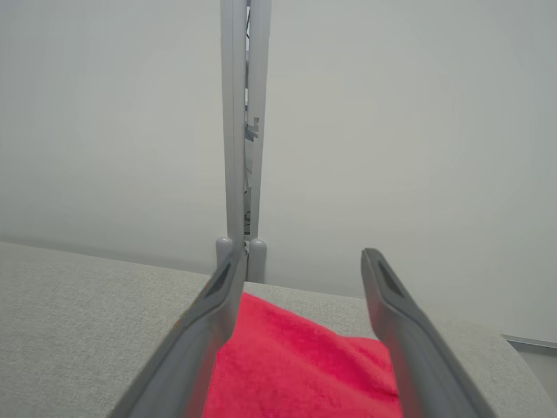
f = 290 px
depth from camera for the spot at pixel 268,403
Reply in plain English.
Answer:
It's about 19.2 cm away.
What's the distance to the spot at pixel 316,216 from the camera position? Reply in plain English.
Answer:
58.4 cm, roughly.
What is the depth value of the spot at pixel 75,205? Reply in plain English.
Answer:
About 66.6 cm from the camera.
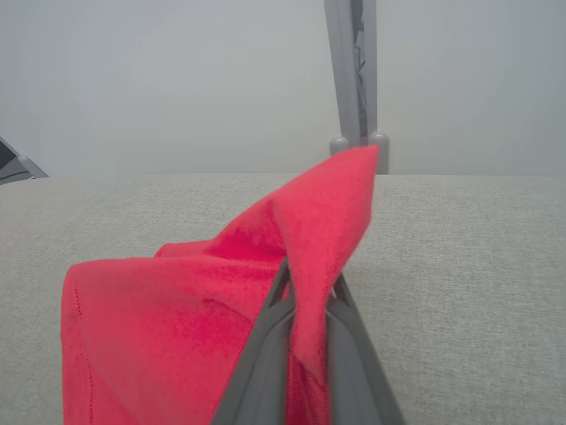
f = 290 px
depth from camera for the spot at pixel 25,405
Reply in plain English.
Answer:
It's about 19.3 cm away.
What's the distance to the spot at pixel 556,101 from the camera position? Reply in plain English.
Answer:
40.5 cm, roughly.
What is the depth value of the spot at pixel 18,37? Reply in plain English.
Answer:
About 60.1 cm from the camera.
